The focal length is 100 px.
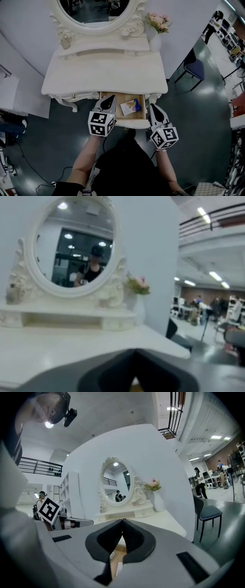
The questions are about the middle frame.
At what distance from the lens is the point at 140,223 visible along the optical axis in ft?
2.155

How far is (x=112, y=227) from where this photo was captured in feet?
1.912

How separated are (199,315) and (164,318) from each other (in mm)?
4361

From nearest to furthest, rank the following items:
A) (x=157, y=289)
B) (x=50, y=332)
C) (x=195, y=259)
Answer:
(x=50, y=332) < (x=157, y=289) < (x=195, y=259)

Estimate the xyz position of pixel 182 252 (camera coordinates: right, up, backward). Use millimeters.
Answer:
(1780, 1287, -2593)

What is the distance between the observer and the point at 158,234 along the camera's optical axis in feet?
2.425

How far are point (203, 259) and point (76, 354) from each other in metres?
4.217

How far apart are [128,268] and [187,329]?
141.81 inches

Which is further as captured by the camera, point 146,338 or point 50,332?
point 146,338

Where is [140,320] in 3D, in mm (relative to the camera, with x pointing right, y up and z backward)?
(111, -173, -617)

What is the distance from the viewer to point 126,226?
619mm

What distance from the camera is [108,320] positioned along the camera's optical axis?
1.580 ft

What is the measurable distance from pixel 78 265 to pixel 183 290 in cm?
615.9

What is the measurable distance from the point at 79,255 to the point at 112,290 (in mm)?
277

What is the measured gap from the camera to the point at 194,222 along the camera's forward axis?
243.0 centimetres

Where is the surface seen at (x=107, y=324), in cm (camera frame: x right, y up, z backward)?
(-7.6, -15.3, -48.2)

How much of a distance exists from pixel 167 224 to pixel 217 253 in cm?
254.8

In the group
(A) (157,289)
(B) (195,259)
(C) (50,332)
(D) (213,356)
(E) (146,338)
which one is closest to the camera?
(C) (50,332)

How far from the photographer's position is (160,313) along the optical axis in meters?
0.832

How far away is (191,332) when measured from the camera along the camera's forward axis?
2.698 metres

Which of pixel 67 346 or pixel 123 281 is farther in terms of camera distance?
pixel 123 281

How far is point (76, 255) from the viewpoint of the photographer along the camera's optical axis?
535 mm

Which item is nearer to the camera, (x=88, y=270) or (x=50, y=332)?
(x=50, y=332)
